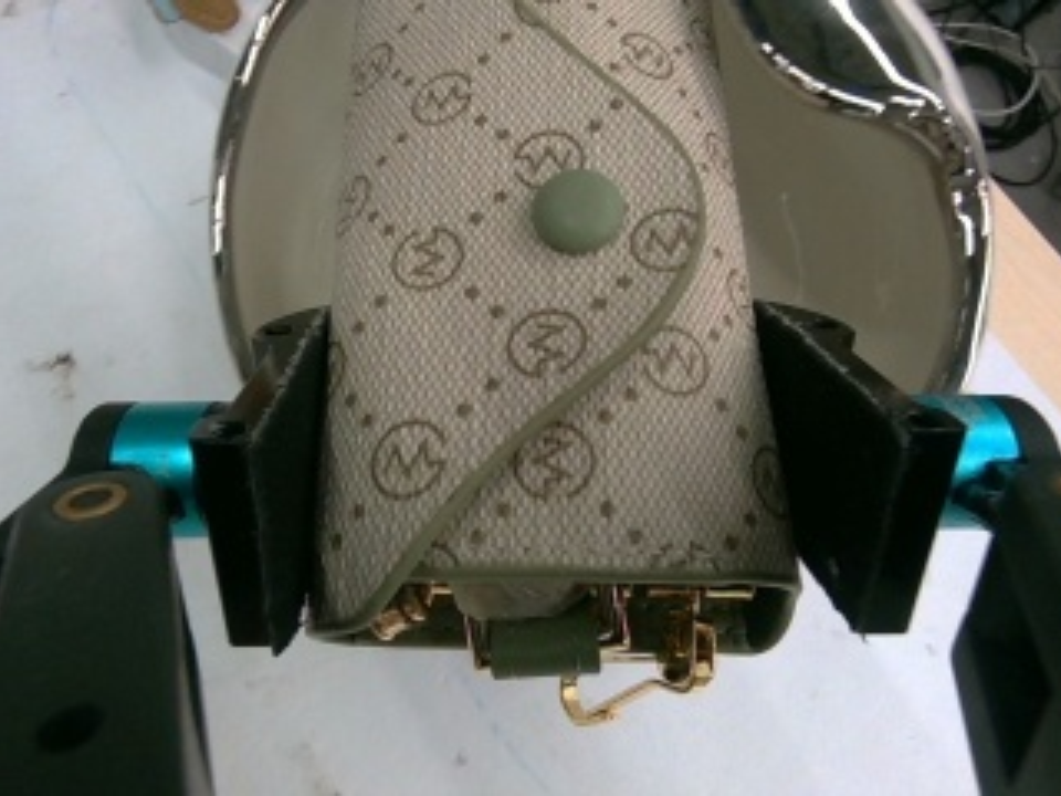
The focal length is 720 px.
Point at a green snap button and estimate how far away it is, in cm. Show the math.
Pixel: (578, 203)
Edge pixels: (532, 212), (624, 212)
Size in the image = 624 - 532 = 92 px
True size ≈ 1.2 cm
Depth = focal length · true size / size in the image = 720 · 1.2 / 92 = 9.4 cm
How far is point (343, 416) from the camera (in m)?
0.093
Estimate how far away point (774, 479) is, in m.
0.092
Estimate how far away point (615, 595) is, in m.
0.091
